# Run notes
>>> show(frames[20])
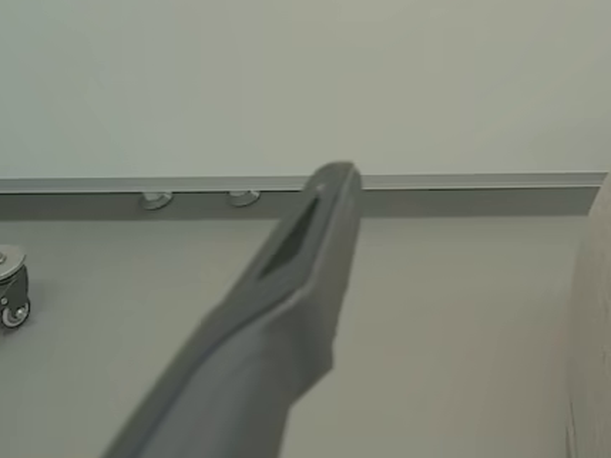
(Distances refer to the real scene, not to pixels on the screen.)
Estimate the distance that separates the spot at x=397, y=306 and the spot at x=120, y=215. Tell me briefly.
That's roughly 37.6 centimetres.
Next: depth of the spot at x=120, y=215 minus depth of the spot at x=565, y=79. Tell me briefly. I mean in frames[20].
About 27.4 centimetres.
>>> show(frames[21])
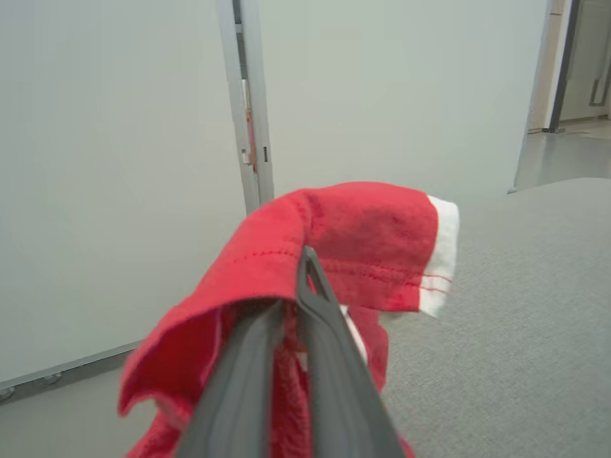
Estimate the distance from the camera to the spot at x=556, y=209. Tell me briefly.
Maybe 62.0 centimetres.
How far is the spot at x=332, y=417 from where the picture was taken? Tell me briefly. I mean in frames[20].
The spot at x=332, y=417 sits about 64.8 centimetres away.
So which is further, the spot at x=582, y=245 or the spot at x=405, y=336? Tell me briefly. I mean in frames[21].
Farther: the spot at x=582, y=245
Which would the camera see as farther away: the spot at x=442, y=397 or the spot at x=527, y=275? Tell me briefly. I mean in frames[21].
I think the spot at x=527, y=275.
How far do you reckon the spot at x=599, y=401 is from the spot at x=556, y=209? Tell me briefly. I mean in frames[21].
Roughly 46.4 centimetres in a straight line.
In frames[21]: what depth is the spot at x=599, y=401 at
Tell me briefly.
About 26.2 centimetres.
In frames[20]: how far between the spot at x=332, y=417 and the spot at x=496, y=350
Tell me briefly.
About 16.0 centimetres apart.
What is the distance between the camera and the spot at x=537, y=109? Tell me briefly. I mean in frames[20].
About 67.3 centimetres from the camera.
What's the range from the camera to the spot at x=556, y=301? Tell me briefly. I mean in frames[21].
Roughly 37.5 centimetres from the viewpoint.
